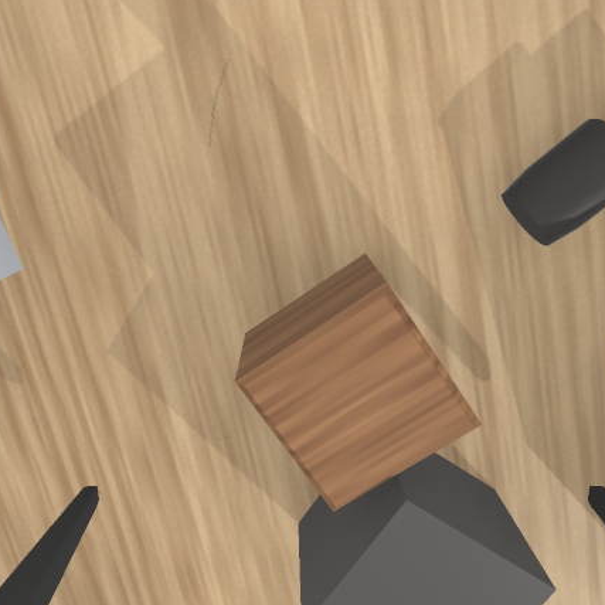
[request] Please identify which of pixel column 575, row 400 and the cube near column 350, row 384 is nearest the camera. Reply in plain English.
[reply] The cube near column 350, row 384 sits closer.
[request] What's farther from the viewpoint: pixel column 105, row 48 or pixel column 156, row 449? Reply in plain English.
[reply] Pixel column 156, row 449, by depth.
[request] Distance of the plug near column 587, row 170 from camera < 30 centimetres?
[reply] Yes.
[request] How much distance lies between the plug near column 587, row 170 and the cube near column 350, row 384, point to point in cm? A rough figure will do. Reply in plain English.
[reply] Just about 6 centimetres.
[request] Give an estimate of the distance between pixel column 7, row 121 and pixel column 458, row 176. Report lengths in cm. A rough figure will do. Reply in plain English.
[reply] About 9 centimetres, straight-line.
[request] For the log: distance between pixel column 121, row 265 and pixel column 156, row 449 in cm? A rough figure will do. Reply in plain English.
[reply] 4 centimetres or so.
